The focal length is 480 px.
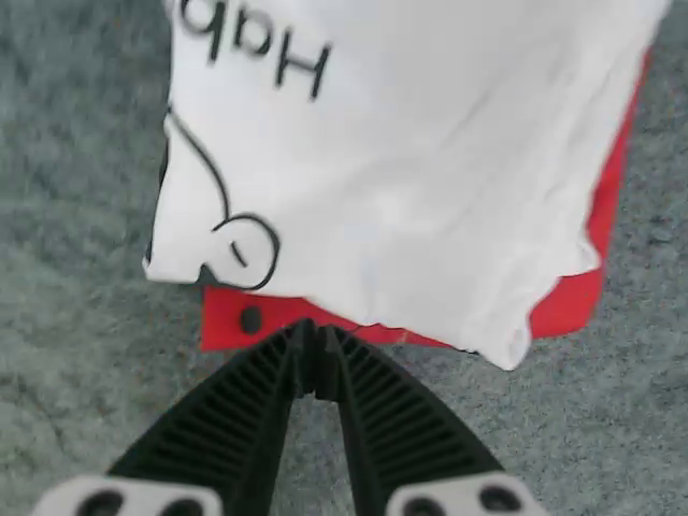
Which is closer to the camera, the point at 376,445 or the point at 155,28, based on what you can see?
the point at 376,445

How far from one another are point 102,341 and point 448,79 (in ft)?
0.628

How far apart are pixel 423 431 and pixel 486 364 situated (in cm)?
16.1

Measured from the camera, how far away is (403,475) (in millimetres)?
83

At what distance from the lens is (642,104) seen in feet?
0.691

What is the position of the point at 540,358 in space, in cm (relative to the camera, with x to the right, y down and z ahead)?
(9.3, 5.0, 24.3)

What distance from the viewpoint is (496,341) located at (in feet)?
0.569

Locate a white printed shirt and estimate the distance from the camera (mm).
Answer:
(409, 161), 169 mm

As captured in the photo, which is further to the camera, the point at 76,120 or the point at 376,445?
the point at 76,120

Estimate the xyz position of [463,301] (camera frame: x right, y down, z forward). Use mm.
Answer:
(40, 16, 175)

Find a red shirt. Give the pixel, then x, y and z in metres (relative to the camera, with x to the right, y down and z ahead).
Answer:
[559, 306], at (0.083, 0.020, 0.197)

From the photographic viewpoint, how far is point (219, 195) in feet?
0.541

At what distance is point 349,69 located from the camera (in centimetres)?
16.1

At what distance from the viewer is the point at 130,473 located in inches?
3.12

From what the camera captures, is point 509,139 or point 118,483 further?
point 509,139

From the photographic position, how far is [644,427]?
253mm

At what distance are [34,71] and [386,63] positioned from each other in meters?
0.151

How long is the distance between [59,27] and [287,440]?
0.213 metres

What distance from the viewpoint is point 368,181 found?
171mm
